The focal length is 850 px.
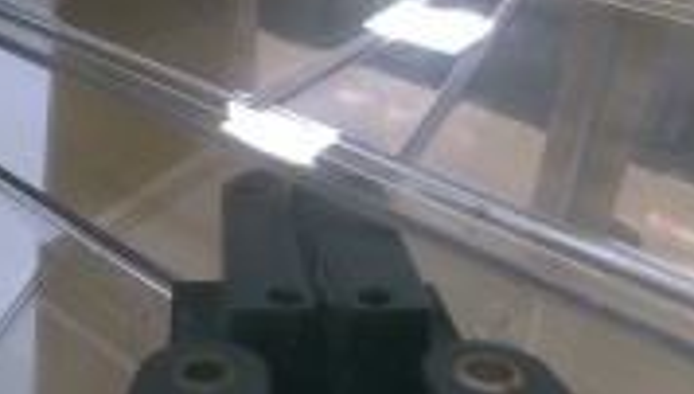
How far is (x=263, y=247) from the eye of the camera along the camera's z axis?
93 millimetres

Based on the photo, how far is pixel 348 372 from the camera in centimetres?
8.2

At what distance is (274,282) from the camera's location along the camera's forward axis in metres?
0.086

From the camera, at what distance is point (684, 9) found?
0.477 feet

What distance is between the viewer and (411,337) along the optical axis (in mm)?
83
